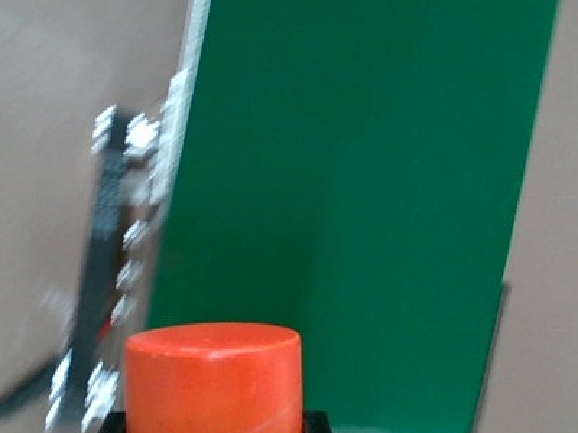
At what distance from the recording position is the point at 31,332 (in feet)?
0.827

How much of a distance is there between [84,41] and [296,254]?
0.457 ft

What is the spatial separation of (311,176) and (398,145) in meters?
0.038

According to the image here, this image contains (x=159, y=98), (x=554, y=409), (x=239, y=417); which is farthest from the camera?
(x=554, y=409)

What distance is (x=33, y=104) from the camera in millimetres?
246

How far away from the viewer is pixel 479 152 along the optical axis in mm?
238

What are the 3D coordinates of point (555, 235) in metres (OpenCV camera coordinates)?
(0.158, 0.012, 0.342)

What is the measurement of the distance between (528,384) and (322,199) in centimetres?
21.2

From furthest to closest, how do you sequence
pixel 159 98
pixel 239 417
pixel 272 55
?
pixel 159 98, pixel 272 55, pixel 239 417

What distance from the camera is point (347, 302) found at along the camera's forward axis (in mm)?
226

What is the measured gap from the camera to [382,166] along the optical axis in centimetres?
22.6

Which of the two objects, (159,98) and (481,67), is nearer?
(481,67)

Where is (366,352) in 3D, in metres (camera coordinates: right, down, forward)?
(0.031, 0.056, 0.231)

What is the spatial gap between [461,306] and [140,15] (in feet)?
0.639

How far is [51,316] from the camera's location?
0.255m

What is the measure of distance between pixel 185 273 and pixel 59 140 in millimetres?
99

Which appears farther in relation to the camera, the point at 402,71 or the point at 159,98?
the point at 159,98

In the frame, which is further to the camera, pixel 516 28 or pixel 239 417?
pixel 516 28

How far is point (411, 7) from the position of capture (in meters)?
0.224

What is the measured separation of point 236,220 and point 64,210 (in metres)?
0.095

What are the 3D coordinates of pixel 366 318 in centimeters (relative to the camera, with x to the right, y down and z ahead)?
(3.1, 4.2, 23.0)

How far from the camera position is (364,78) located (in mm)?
220

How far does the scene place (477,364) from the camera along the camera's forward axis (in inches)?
9.70
